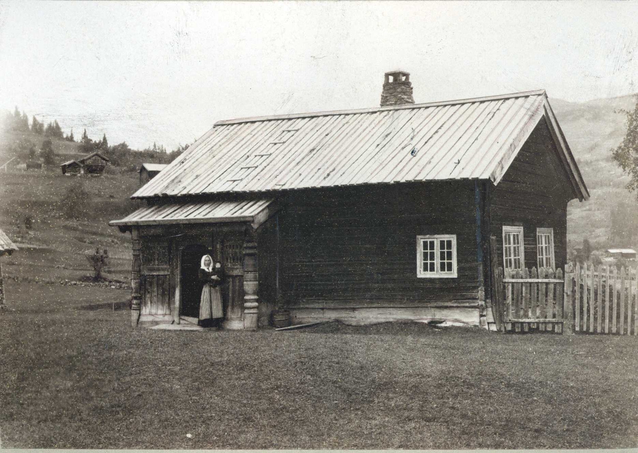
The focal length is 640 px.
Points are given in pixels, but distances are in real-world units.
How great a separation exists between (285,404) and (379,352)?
261cm

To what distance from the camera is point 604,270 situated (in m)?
12.6

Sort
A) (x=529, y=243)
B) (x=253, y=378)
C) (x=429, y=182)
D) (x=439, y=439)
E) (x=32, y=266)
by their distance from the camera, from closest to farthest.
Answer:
(x=439, y=439), (x=253, y=378), (x=32, y=266), (x=429, y=182), (x=529, y=243)

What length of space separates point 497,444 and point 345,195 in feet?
27.2

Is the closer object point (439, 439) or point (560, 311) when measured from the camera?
point (439, 439)

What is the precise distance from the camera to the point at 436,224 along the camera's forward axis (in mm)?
14422

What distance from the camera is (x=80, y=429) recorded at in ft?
27.9

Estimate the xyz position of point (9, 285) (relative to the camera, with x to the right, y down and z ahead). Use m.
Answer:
(-5.32, 1.01, 10.98)

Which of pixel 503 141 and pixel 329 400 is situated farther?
pixel 503 141

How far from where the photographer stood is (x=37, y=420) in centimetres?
877

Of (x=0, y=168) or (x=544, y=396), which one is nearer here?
(x=544, y=396)

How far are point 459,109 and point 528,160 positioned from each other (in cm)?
211

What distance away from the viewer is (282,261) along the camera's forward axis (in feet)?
50.9

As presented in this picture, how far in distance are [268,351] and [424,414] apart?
3.55m

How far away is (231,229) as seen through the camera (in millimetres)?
14828

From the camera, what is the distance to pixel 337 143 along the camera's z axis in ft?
53.3

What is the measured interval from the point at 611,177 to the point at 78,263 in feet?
38.8

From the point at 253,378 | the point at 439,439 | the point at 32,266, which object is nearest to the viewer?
the point at 439,439

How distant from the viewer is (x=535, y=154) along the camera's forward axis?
15898 millimetres

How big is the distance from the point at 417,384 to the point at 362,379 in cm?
79

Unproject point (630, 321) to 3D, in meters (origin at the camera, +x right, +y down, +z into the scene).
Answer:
(5.84, 1.78, 12.01)

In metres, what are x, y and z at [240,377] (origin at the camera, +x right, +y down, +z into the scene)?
(-1.16, 2.24, 9.48)

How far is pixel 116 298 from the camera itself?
741 inches
